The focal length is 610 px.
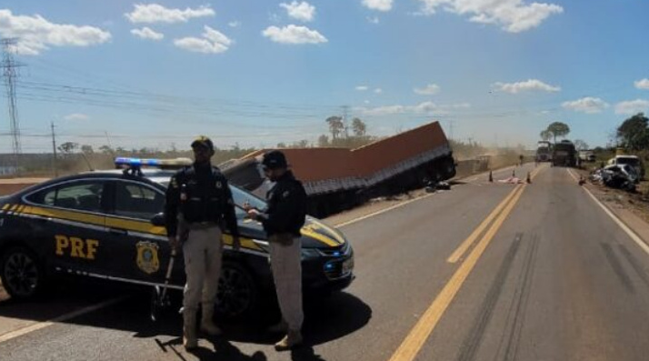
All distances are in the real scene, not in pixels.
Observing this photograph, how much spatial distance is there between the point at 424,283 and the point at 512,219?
8.52 metres

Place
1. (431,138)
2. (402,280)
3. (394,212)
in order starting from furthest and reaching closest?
(431,138) > (394,212) > (402,280)

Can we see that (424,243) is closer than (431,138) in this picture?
Yes

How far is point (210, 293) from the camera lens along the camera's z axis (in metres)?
5.65

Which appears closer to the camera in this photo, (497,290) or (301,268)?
(301,268)

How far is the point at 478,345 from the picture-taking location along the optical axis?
5436 millimetres

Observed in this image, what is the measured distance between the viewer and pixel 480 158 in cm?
7055

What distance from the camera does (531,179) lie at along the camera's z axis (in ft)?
123

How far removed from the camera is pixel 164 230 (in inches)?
244

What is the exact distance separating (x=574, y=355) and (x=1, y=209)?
6.29m

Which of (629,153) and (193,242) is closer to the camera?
(193,242)

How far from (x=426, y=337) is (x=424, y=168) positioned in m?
23.6

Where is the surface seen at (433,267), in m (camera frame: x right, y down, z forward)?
(1.61, 1.29, 9.00)

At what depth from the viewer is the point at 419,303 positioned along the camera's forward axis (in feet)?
22.7

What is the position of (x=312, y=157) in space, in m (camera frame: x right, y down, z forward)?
(-0.38, -0.70, 19.03)

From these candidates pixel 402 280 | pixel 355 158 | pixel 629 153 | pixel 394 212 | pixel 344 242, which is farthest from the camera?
pixel 629 153

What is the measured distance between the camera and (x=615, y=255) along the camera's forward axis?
411 inches

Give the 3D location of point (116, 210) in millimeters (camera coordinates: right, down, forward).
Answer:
(-2190, 318, 6553)

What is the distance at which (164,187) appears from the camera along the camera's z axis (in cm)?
645

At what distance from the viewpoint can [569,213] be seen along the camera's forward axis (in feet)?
57.9

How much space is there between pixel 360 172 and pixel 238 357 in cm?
1772

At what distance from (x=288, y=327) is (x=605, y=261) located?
6548 millimetres

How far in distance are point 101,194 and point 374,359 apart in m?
3.52
